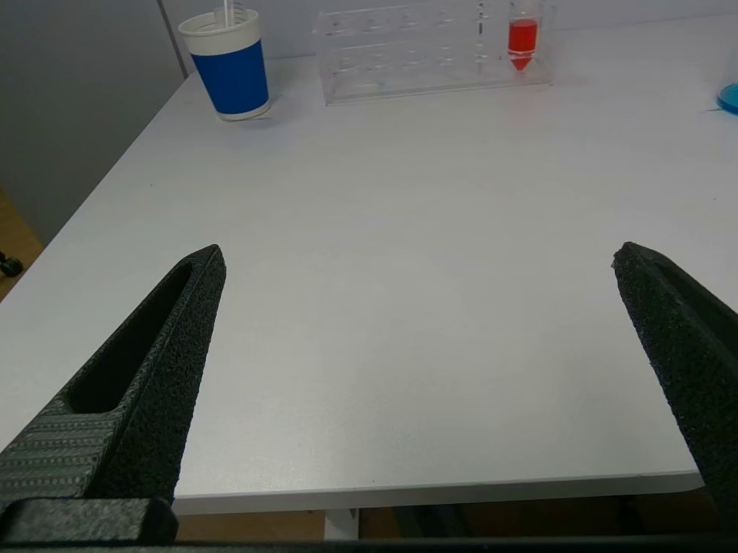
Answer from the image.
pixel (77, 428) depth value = 7.2 cm.
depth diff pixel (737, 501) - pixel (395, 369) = -18.4 cm.
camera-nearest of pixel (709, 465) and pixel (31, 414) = Pixel (709, 465).
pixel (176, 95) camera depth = 60.9 cm.
